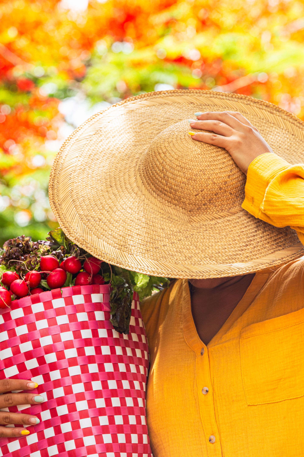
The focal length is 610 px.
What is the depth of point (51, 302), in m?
1.021
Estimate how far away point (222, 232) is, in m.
1.042
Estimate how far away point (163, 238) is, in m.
1.042
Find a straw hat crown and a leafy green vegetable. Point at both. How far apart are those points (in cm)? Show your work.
Straw hat crown: at (190, 174), depth ≈ 104.9 cm
Leafy green vegetable: at (121, 304), depth ≈ 105.4 cm
Offset in the image plane ≈ 25.5 cm
Depth offset = 105.4 - 104.9 = 0.5 cm
Straight-line distance = sqrt(offset in the image plane^2 + depth offset^2) = sqrt(25.5^2 + 0.5^2) = 25.5 cm
